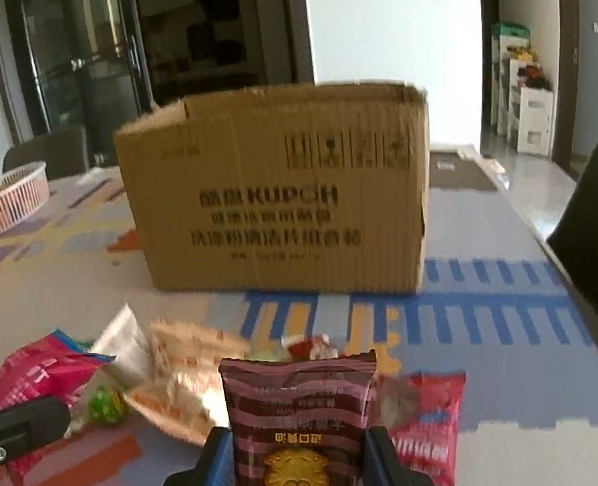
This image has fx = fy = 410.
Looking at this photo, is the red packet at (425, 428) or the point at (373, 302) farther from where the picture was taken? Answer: the point at (373, 302)
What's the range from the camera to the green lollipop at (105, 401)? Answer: approx. 8.8 in
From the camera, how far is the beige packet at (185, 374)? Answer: approx. 8.3 in
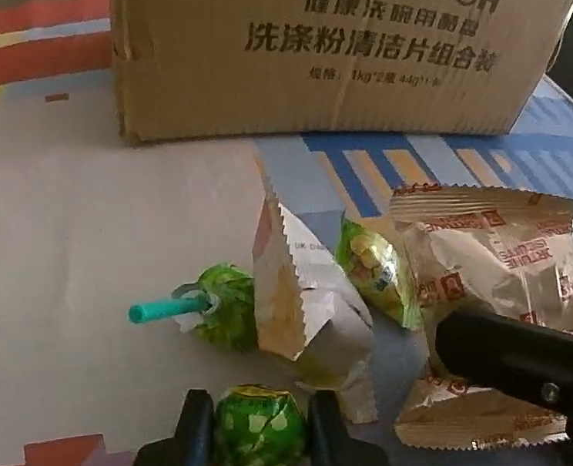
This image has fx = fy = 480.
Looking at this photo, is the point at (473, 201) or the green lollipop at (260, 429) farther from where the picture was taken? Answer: the point at (473, 201)
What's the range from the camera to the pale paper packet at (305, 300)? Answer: approx. 4.0 in
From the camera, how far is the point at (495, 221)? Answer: approx. 5.0 in
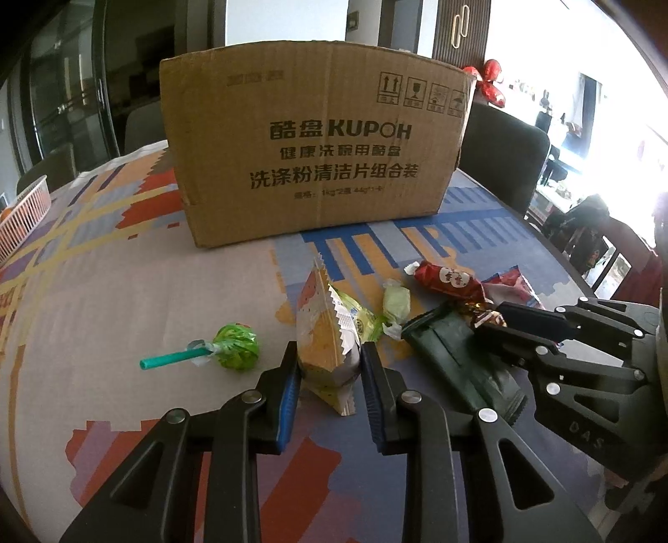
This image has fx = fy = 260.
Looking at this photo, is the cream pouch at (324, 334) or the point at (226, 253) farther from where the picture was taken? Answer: the point at (226, 253)
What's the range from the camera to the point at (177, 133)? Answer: approx. 4.5 in
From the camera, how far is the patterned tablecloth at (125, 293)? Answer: approx. 6.2 in
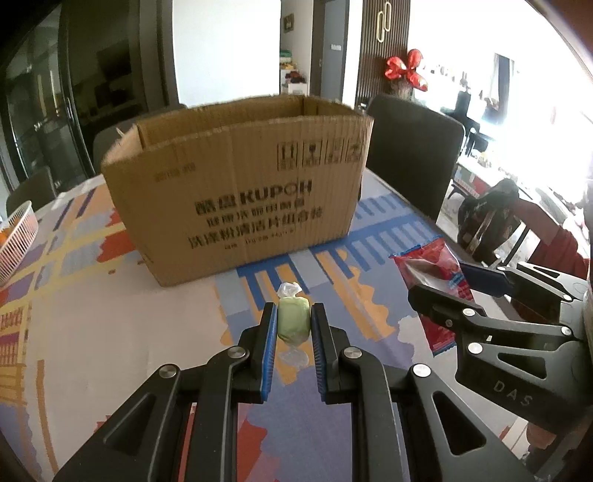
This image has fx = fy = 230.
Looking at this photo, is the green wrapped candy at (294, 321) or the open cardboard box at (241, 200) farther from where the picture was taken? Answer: the open cardboard box
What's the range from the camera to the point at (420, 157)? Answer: approx. 22.8 in
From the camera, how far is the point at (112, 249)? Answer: approx. 10.2 in
